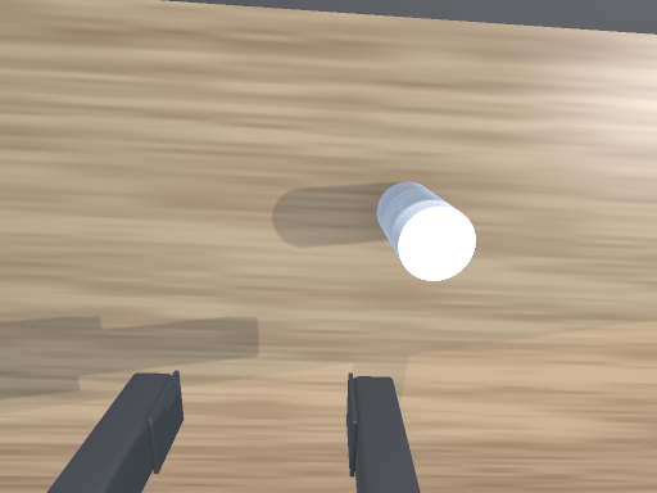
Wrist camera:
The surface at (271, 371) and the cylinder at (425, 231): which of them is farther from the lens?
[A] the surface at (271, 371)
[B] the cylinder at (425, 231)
A
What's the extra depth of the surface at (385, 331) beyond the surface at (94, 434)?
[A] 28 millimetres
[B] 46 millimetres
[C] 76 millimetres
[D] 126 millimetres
C
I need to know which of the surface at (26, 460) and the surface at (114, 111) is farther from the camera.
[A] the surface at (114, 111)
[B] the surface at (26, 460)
B
